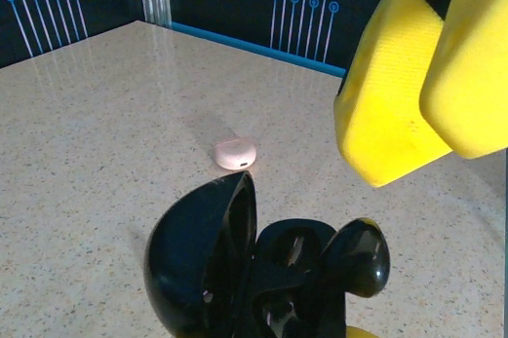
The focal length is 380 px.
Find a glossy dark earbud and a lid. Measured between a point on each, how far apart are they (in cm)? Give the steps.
Glossy dark earbud: pixel (355, 261), depth: about 6.8 cm
Lid: pixel (201, 243), depth: about 6.6 cm
Offset across the image: about 2.7 cm
Depth offset = 6.8 - 6.6 = 0.2 cm
Distance = sqrt(offset across the image^2 + depth offset^2) = sqrt(2.7^2 + 0.2^2) = 2.7 cm
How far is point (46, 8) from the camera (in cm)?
58.2
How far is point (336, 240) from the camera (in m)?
0.07
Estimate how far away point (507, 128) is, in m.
0.06
